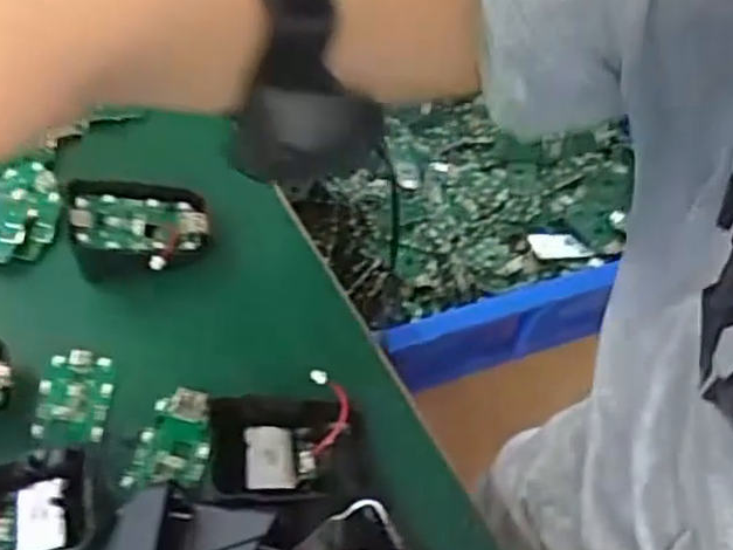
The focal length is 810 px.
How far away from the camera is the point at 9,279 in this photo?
39.9cm

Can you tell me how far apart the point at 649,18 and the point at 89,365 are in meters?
0.283

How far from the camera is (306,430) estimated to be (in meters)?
0.364

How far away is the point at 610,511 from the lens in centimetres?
40.4

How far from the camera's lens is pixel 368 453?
37.1cm

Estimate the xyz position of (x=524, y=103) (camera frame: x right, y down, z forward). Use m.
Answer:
(0.073, -0.079, 0.376)

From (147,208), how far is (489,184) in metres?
0.494

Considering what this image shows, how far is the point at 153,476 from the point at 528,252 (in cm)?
49.9

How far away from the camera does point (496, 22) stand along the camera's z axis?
0.351 metres

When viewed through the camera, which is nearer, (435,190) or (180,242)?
(180,242)

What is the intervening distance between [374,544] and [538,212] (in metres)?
0.543

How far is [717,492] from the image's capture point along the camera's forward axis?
34.0 cm

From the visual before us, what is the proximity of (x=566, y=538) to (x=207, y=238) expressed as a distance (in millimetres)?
247

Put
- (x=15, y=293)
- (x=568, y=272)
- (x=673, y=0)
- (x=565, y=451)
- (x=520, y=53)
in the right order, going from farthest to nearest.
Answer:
(x=568, y=272) > (x=565, y=451) > (x=15, y=293) > (x=520, y=53) > (x=673, y=0)

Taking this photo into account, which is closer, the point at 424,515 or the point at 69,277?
the point at 424,515

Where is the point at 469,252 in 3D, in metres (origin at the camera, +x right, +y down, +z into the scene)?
(0.097, -0.022, 0.773)

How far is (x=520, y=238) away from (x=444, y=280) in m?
0.101

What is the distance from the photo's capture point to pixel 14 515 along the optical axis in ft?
1.097

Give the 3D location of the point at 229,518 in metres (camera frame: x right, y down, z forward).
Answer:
(-0.054, 0.095, 0.316)

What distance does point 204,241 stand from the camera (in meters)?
0.406

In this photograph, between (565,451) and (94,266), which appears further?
(565,451)

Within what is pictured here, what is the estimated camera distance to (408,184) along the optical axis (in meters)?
0.821

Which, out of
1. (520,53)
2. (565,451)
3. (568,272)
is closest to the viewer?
(520,53)
